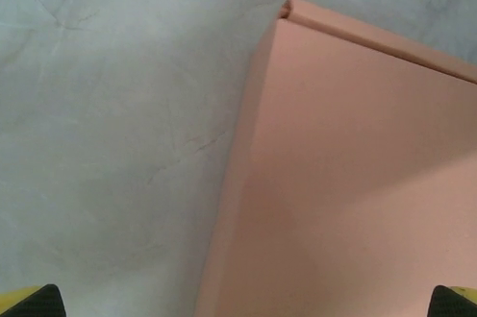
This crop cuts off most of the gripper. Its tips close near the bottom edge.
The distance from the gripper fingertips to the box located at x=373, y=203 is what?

6.5 centimetres

